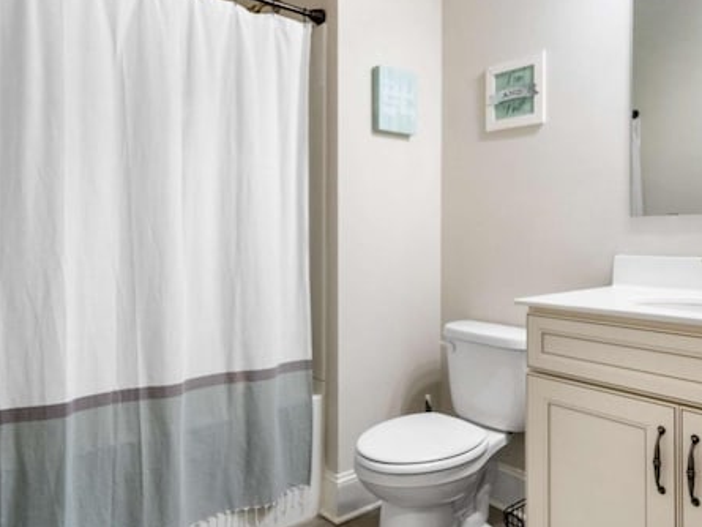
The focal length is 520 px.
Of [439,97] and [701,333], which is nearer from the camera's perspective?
[701,333]

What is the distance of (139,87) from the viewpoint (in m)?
1.57

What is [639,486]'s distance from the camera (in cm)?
113

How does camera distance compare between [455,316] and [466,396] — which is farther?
[455,316]

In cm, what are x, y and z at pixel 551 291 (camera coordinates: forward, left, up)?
(188, -73, -10)

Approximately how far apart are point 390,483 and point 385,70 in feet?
4.81

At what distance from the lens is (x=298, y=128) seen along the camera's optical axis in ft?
6.25

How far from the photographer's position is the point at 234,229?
176cm

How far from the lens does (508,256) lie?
2.01 m

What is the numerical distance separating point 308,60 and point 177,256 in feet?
2.90

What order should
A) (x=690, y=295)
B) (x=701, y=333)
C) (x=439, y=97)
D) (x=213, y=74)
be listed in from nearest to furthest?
1. (x=701, y=333)
2. (x=690, y=295)
3. (x=213, y=74)
4. (x=439, y=97)

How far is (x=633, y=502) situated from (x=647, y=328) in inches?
15.2

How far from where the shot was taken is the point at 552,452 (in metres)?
1.29

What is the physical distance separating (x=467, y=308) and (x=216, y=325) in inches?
40.4

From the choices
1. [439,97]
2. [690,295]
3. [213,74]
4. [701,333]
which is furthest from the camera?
[439,97]

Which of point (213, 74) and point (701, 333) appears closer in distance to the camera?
point (701, 333)

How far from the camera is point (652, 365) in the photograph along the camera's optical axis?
43.9 inches

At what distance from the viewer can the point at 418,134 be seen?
2.17m

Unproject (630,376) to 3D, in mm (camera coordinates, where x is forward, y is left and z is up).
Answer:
(1150, -625, -252)

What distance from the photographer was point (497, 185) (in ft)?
6.69

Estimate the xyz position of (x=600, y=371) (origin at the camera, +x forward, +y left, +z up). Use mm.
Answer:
(1201, -581, -251)

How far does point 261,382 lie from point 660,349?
48.0 inches

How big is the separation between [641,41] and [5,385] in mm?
2069
